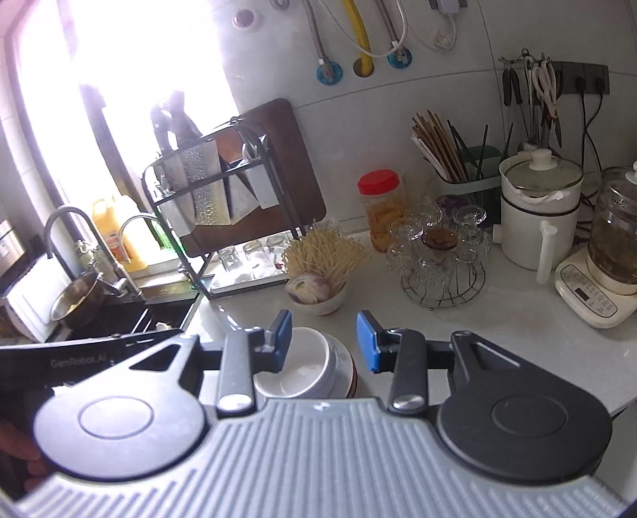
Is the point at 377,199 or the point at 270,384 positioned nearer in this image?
the point at 270,384

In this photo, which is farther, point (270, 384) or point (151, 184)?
point (151, 184)

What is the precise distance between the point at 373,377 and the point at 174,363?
0.407m

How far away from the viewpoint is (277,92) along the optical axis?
59.8 cm

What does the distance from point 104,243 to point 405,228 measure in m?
0.875

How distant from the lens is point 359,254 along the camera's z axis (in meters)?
0.539

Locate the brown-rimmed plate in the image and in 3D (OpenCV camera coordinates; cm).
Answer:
[350,371], at (4.2, 17.9, 38.6)

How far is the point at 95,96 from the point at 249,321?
2.944 ft

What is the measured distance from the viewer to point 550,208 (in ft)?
1.251

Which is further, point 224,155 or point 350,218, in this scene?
point 350,218

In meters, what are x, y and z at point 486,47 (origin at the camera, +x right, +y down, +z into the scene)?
(0.375, -0.445, 0.478)

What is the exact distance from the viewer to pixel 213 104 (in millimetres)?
643

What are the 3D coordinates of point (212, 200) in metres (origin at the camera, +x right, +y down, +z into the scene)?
(-0.229, -0.092, 0.587)

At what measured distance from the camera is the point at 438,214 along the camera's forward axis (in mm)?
501

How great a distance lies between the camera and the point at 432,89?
55.5 cm

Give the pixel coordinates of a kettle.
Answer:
(609,255)

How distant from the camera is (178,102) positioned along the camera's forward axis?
1.536 ft

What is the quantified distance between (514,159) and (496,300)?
285 mm

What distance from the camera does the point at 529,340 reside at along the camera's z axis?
0.358 meters

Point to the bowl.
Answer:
(307, 371)
